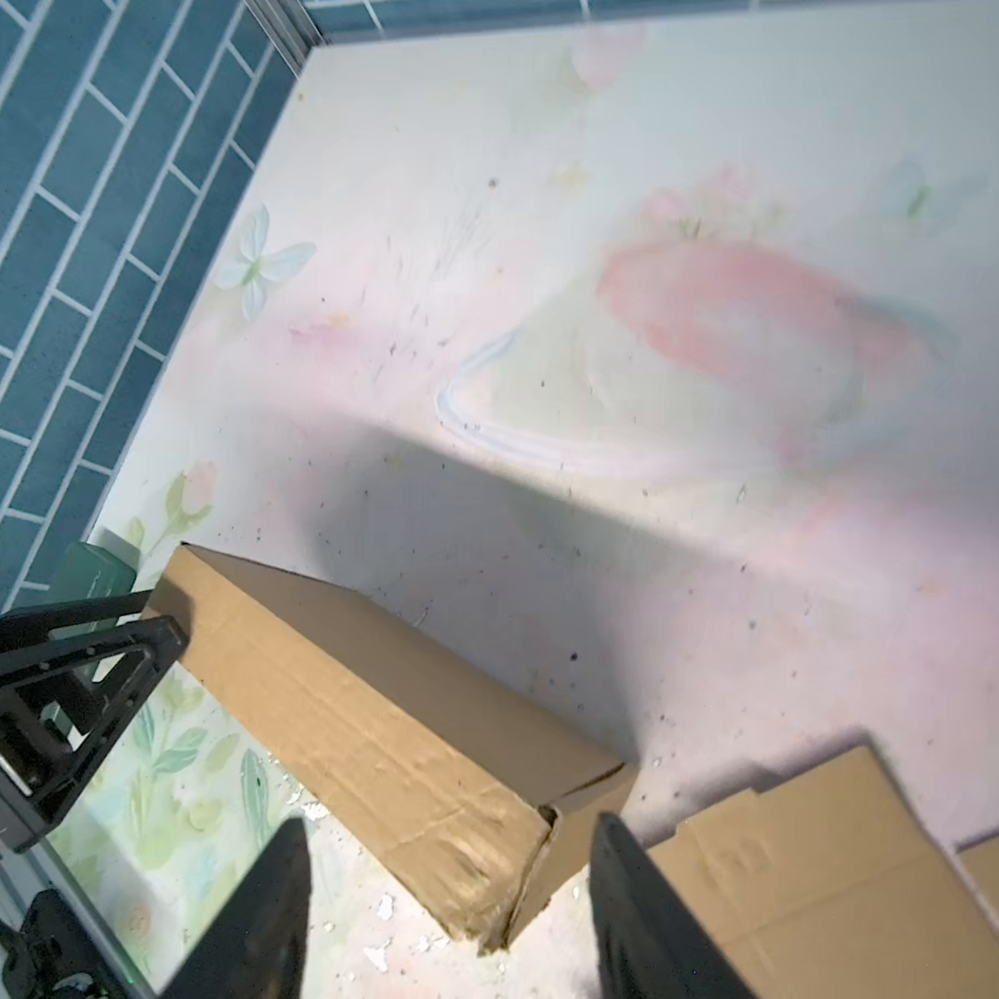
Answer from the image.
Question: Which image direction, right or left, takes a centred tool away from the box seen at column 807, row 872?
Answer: left

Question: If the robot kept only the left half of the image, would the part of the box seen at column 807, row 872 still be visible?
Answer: no

